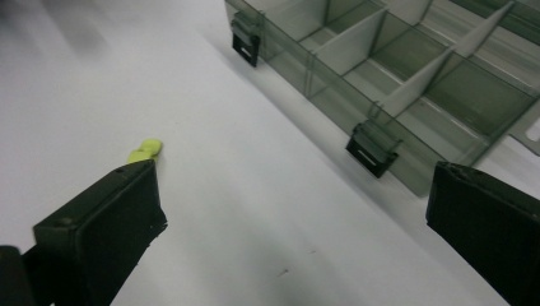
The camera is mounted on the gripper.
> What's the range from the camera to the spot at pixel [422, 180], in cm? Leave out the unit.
14.5
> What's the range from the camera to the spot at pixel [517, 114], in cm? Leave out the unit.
13.6
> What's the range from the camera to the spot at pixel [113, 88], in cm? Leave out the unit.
20.7
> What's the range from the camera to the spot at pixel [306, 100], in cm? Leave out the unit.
19.6
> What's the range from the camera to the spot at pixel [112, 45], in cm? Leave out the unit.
23.0
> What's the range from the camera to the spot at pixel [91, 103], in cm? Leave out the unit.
20.1
